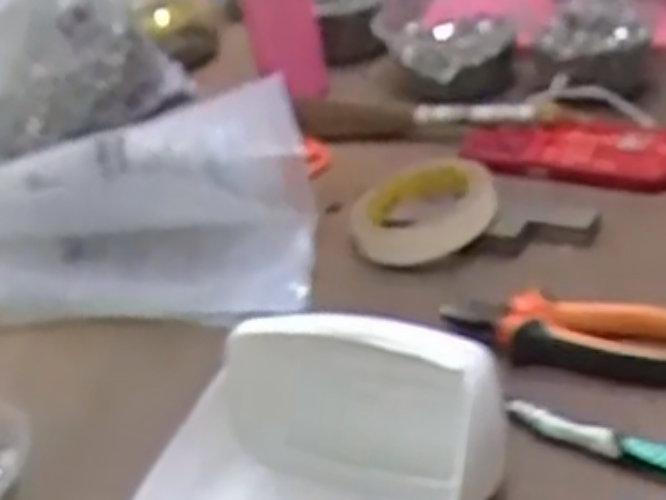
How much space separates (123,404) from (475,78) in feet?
1.625

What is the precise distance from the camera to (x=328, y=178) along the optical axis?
3.181 feet

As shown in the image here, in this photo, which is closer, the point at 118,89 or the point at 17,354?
the point at 17,354

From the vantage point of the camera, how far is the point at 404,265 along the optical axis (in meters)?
0.785

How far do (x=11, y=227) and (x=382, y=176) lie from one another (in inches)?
12.15

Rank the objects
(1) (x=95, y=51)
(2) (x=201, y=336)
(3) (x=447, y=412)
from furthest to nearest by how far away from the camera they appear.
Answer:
(1) (x=95, y=51), (2) (x=201, y=336), (3) (x=447, y=412)

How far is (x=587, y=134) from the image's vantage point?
2.899ft

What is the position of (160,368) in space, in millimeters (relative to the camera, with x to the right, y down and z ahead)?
(-114, 78, 777)

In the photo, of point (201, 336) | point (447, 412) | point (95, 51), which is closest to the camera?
point (447, 412)

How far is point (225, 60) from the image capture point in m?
1.224

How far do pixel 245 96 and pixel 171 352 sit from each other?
0.182 m

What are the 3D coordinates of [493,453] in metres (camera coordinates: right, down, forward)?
(0.073, 0.093, 0.524)

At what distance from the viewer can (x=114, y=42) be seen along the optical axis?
3.301 ft

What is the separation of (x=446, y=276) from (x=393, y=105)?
8.80 inches

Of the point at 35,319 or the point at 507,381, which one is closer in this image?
the point at 507,381

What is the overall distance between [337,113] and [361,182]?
2.43 inches

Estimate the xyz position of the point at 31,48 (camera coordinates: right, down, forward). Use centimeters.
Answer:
(-24.7, -16.6, 97.1)

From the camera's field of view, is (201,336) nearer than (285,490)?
No

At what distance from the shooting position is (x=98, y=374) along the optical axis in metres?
0.785

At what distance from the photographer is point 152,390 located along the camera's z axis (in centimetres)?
77.9

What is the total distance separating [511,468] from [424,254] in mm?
225

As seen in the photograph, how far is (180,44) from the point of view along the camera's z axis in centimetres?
118.4

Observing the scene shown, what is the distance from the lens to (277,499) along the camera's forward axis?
59.1cm
